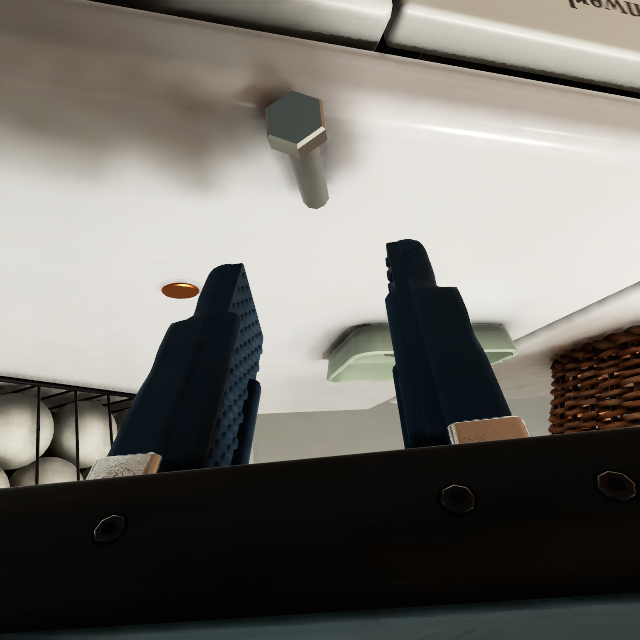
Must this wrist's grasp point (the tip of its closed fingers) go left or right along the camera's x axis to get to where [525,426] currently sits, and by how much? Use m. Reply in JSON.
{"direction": "right", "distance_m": 0.031}

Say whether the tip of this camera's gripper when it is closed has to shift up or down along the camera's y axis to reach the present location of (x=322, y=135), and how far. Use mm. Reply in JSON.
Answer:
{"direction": "up", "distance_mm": 47}

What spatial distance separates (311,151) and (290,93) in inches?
0.71

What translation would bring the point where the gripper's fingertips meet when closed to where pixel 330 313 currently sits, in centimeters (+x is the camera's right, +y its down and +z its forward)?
(0.7, 0.4, 19.6)

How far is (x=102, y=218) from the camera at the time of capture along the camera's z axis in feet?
0.691

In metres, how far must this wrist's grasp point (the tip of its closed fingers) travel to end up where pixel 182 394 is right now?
0.065

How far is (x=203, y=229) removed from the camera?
226 mm

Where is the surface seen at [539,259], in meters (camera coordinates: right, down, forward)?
(0.127, -0.035, 0.291)

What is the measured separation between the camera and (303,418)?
3.111 ft

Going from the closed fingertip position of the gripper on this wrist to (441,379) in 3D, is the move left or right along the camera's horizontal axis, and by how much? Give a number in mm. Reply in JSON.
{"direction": "right", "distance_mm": 22}

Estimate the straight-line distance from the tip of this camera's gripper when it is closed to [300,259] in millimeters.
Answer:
114

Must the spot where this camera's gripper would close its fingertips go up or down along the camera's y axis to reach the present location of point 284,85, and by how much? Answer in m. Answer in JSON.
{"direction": "up", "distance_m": 0.066}

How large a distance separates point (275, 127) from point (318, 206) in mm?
51

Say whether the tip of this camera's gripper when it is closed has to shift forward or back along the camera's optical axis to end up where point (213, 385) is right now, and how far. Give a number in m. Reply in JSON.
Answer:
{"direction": "back", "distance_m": 0.051}

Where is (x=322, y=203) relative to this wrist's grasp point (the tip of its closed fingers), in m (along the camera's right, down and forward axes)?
(0.001, -0.037, 0.043)

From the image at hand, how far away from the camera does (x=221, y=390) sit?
0.339 feet

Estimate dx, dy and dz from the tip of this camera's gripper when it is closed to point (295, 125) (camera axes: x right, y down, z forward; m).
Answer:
(-0.008, -0.049, -0.004)

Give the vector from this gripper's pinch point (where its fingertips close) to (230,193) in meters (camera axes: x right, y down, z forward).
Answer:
(-0.036, -0.042, 0.048)

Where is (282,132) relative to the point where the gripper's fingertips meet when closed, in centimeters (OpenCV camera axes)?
(-1.1, -4.7, -0.4)
